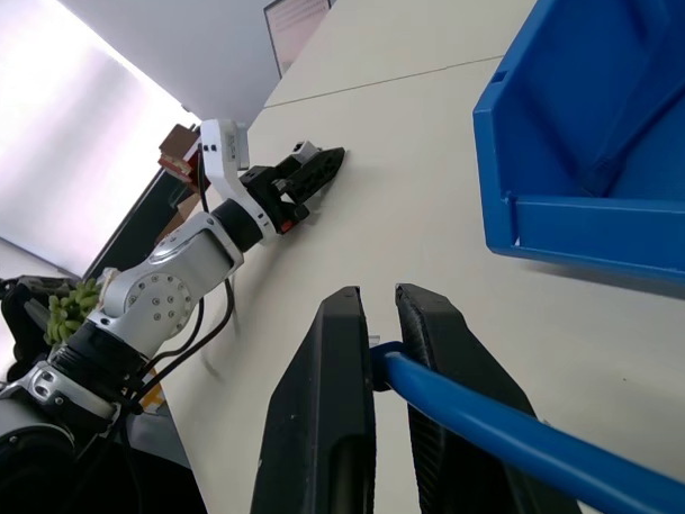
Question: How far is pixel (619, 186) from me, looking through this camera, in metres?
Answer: 0.209 metres

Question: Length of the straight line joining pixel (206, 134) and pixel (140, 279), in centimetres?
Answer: 12.6 centimetres

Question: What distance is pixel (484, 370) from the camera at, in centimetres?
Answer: 6.8 centimetres

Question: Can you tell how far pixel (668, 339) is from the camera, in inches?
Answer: 6.6 inches

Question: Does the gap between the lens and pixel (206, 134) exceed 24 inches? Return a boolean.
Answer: false

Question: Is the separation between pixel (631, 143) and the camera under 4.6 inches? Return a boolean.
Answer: false

